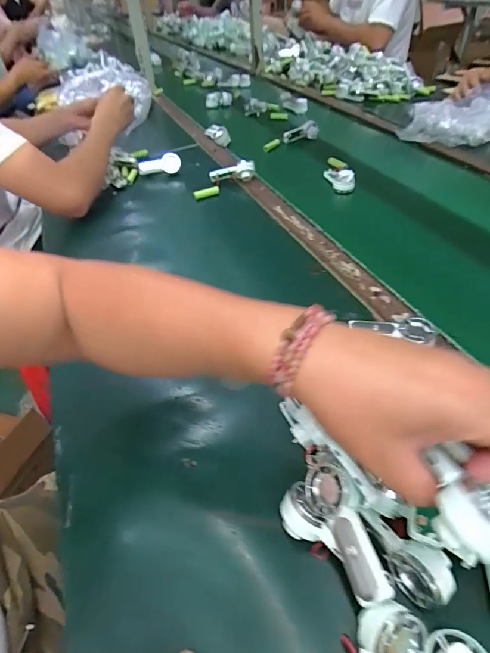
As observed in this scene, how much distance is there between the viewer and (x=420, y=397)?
0.195 metres

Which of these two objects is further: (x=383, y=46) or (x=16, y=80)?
(x=16, y=80)

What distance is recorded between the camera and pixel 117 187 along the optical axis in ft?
2.724

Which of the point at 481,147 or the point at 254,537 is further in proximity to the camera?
the point at 481,147

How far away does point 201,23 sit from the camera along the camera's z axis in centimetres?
227.2

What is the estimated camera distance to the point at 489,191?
0.738 metres

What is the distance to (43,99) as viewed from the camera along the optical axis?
146.6 cm

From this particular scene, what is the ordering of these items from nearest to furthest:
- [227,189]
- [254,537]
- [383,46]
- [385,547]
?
[385,547] → [254,537] → [227,189] → [383,46]

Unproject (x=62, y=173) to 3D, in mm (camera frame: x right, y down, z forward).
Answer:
(-326, -274, 686)

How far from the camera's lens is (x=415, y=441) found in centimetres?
20.7

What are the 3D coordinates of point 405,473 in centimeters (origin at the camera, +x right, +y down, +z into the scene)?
(8.9, 8.2, 21.4)

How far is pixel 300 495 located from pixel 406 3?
4.954ft

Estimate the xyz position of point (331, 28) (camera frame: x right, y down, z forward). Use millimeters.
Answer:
(323, -1110, 1428)

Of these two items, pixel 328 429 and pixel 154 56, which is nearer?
pixel 328 429

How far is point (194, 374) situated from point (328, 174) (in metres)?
0.636

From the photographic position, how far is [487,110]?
32.37 inches

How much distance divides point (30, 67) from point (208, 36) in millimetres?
1063

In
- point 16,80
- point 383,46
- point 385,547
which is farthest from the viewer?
point 16,80

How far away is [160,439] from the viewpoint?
0.395 m

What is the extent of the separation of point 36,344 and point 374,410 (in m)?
0.256

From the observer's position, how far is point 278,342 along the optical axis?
0.743 feet

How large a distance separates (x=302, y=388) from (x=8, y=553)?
16.27 inches

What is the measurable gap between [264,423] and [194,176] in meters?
0.644
